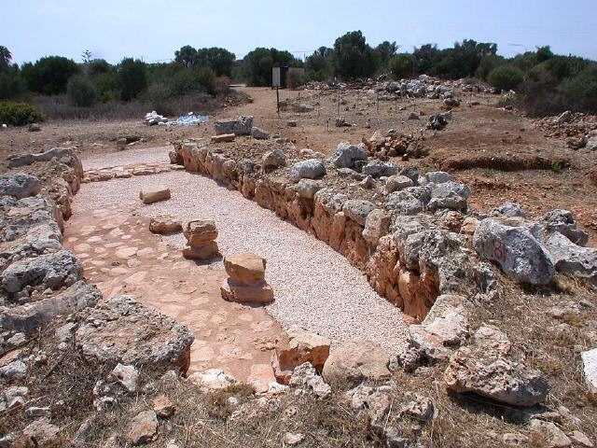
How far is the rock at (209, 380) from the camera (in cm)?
361.6
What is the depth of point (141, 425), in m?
2.762
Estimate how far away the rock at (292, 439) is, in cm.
268.4
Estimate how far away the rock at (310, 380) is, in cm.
317.0
